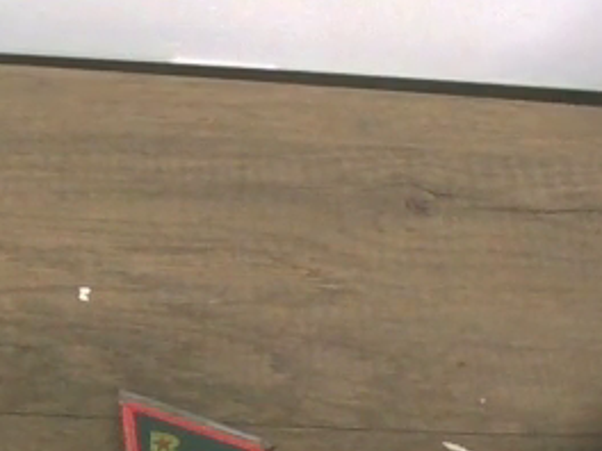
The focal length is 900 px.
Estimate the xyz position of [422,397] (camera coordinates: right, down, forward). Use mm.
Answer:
(54, 76, 392)

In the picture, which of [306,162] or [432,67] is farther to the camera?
[432,67]

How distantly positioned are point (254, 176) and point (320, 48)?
118mm

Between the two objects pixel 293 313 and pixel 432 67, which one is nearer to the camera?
pixel 293 313

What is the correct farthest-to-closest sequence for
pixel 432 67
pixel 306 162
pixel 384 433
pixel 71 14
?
pixel 432 67
pixel 71 14
pixel 306 162
pixel 384 433

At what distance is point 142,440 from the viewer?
0.356 meters

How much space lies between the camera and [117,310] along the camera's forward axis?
405 millimetres

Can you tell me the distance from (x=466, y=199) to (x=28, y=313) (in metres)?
0.232

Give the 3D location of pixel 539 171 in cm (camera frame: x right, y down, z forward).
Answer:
(12.9, -2.8, 50.5)

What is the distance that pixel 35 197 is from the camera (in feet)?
1.472

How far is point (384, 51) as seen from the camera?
0.560 meters

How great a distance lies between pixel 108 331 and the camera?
1.301 ft

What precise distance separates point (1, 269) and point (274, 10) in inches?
8.93

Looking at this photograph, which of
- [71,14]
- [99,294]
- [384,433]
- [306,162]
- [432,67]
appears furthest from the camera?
[432,67]

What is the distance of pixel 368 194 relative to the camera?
18.77 inches

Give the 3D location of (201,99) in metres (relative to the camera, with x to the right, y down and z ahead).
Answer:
(-0.056, -0.070, 0.515)

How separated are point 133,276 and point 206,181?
0.245 feet

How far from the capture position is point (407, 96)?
53.6 centimetres

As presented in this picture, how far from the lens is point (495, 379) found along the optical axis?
40.3 cm

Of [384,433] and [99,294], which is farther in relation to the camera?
[99,294]

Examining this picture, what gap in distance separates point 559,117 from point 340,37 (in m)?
0.135

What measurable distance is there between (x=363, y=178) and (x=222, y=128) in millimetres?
83

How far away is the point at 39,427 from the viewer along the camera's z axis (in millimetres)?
358
